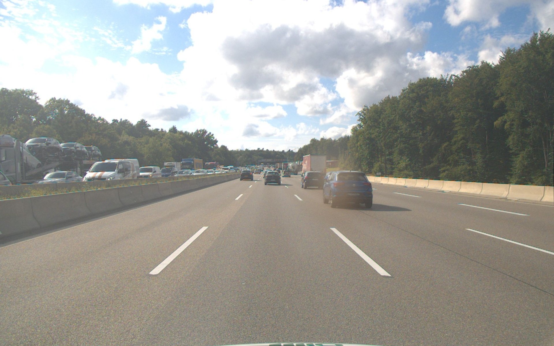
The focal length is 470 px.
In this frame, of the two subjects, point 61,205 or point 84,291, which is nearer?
point 84,291

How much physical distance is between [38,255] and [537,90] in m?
75.9

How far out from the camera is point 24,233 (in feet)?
36.8

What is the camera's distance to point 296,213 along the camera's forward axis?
17.1 m

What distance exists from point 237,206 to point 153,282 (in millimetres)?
13968

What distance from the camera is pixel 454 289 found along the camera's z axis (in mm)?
6175

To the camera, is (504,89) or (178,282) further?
(504,89)

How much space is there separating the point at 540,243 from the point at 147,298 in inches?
338

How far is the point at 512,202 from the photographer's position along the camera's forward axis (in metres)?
23.3

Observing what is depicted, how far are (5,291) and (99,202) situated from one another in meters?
11.3

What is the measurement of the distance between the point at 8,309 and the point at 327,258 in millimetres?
4940

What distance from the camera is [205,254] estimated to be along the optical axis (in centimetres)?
860

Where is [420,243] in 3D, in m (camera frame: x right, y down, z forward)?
(3.00, 1.51, 10.06)

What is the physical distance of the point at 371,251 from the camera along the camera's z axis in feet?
29.3

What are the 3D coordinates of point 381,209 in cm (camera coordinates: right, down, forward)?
(401, 151, 1873)

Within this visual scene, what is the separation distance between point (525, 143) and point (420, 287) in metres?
80.1

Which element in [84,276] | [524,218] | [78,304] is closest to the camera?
[78,304]

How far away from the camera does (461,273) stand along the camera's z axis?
23.3ft

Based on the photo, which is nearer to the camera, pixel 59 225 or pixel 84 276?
pixel 84 276

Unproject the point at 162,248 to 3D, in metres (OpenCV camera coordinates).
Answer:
(-2.36, 1.49, 9.26)

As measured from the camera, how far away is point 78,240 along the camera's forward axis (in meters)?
10.3

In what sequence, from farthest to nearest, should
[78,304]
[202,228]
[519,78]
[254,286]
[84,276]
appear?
[519,78], [202,228], [84,276], [254,286], [78,304]

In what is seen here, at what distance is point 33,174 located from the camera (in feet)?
106
